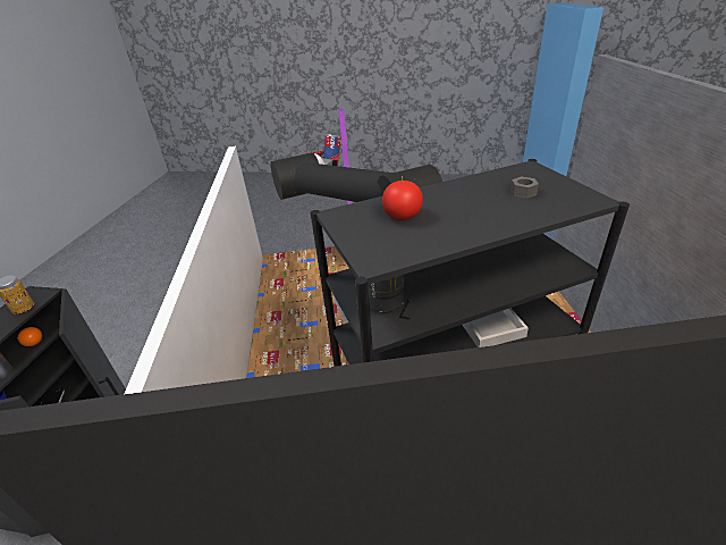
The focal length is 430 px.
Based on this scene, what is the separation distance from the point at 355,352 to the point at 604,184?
35.24 inches

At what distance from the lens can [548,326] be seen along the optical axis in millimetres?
848

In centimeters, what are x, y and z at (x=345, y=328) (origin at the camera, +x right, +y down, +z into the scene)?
(-3.6, 11.5, 88.2)

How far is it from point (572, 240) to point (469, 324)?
78.4cm

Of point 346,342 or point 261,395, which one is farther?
point 346,342

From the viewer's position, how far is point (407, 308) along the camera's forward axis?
71.7cm

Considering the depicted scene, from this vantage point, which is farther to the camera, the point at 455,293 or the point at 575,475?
the point at 455,293

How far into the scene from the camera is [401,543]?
0.420 m

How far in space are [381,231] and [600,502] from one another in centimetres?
43.0

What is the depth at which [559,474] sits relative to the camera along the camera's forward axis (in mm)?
377

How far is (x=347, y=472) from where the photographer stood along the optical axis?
33.8cm

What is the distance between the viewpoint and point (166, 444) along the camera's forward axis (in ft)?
0.958

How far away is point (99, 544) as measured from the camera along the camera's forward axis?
0.357 meters

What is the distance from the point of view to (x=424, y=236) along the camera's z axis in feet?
2.111

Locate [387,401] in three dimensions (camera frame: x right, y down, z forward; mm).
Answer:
(17, 88, 292)

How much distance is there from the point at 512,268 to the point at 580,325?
19.5 centimetres

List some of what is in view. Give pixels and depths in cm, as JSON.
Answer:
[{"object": "nut", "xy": [524, 187], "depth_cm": 71.2}]

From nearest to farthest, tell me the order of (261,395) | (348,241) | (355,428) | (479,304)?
(261,395) < (355,428) < (348,241) < (479,304)
